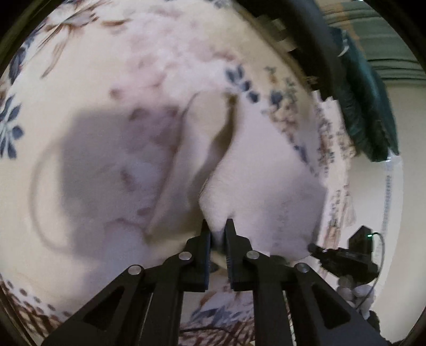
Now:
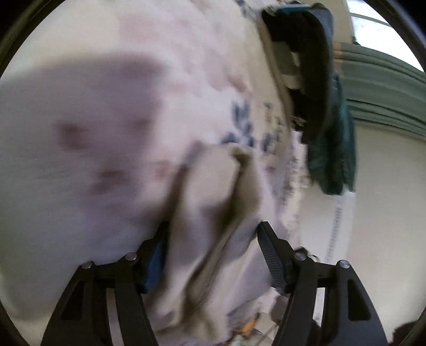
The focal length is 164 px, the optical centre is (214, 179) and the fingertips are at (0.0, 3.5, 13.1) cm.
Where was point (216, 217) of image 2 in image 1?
[215, 139]
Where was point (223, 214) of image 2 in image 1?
[222, 138]
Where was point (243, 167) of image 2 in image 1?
[233, 104]
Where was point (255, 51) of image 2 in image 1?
[240, 30]
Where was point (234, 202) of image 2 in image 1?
[231, 130]
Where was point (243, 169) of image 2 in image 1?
[233, 106]
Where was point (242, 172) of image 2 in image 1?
[233, 108]
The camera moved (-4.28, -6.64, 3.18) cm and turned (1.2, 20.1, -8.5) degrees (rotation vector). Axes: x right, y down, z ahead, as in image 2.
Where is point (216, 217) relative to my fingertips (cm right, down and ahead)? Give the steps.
In image 1: (215, 139)
Lens distortion: small
Corrected for the turn = (215, 139) rotated by (-1.2, -20.1, 8.5) degrees = (162, 137)
Parallax in y = 137 - 217 = -80 px
Pixels from centre = 137 - 179 = -42 px
Depth = (focal length * move down - pixels from centre * move ahead) / parallax = (164 * (-6.64) - (-42) * 3.18) / (-80) = (-1088.96 - (-133.56)) / (-80) = -955.4 / (-80) = 11.9 cm
Right of the camera = (x - centre x) * depth / focal length = (216 - 214) * 11.9 / 164 = 0.1 cm
Down from the camera = (y - centre y) * depth / focal length = (217 - 179) * 11.9 / 164 = 2.8 cm
From the fingertips = (right, down, depth) - fingertips = (0.1, 2.8, 11.9) - (0.0, 3.5, 13.1) = (0.1, -0.7, -1.2) cm
Between the fingers? yes
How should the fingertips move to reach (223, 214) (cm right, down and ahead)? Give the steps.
In image 1: (222, 138)
Lens distortion: small
Corrected for the turn = (222, 138) rotated by (-1.2, -20.1, 8.5) degrees = (169, 137)
Parallax in y = 137 - 214 = -77 px
Pixels from centre = 137 - 179 = -42 px
Depth = (focal length * move down - pixels from centre * move ahead) / parallax = (164 * (-6.64) - (-42) * 3.18) / (-77) = (-1088.96 - (-133.56)) / (-77) = -955.4 / (-77) = 12.4 cm
Right of the camera = (x - centre x) * depth / focal length = (223 - 214) * 12.4 / 164 = 0.7 cm
Down from the camera = (y - centre y) * depth / focal length = (214 - 179) * 12.4 / 164 = 2.6 cm
From the fingertips = (right, down, depth) - fingertips = (0.7, 2.6, 12.4) - (0.0, 3.5, 13.1) = (0.7, -0.9, -0.7) cm
Between the fingers? yes
